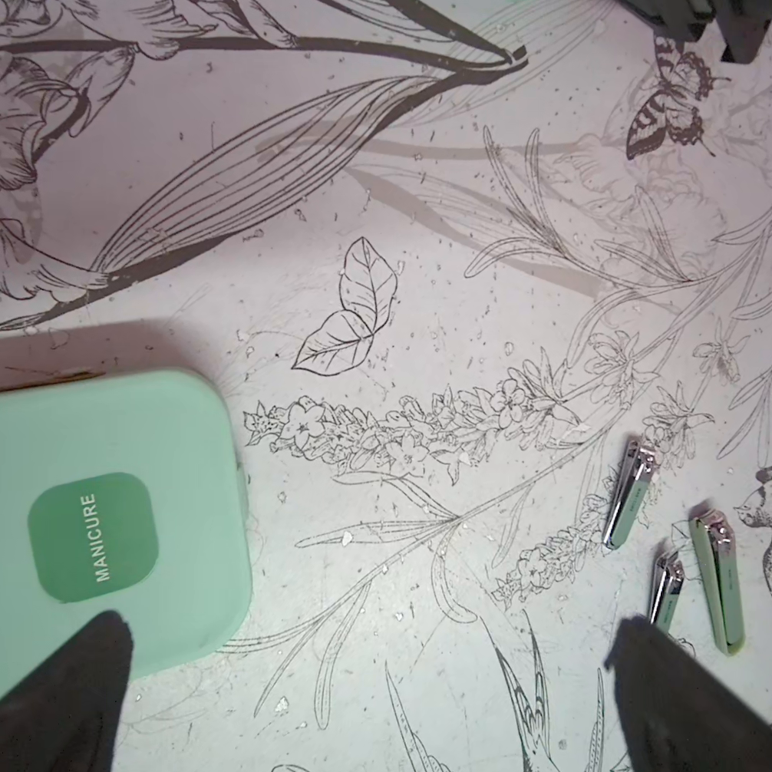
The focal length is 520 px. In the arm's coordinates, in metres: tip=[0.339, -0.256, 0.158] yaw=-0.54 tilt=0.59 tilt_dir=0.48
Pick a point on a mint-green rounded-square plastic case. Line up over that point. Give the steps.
Mint-green rounded-square plastic case: at (75, 490)
Spot straight below the gripper: (269, 482)
Error right in the image ~ -0.072 m
Error up in the image ~ 0.007 m
Image right, in the arm's axes = (cos(yaw), sin(yaw)) = (cos(-0.54), sin(-0.54)) = (0.858, -0.514)
Image up, in the arm's axes = (-sin(yaw), cos(yaw)) = (0.514, 0.858)
Move = error right * image right + error up * image up = -0.072 * (0.858, -0.514) + 0.007 * (0.514, 0.858) = (-0.058, 0.043) m
Goal = tip + move = (0.339, -0.256) + (-0.058, 0.043) = (0.281, -0.213) m
Length of the move = sqrt((-0.058)**2 + 0.043**2) = 0.072 m
Lined up to begin with (within 0.02 m)? 0.072 >= 0.02, so no
